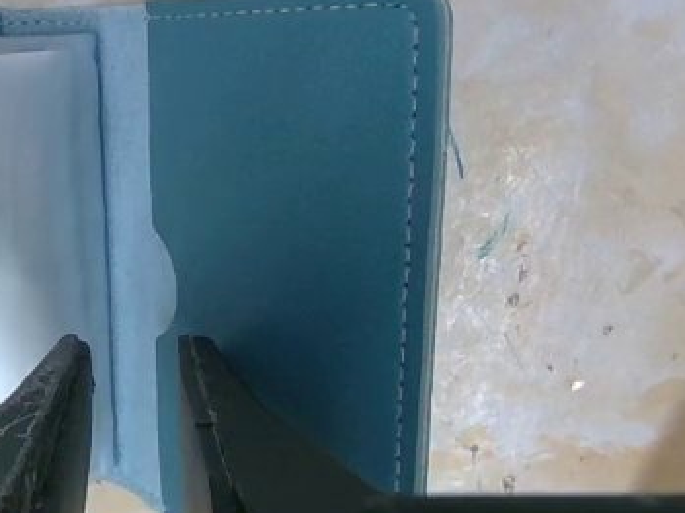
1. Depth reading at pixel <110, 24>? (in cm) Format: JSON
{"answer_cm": 15.2}
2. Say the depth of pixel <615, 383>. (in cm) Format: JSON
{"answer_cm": 18.8}
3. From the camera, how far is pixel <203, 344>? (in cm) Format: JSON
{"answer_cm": 13.6}
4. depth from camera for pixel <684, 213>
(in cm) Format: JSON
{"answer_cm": 18.0}
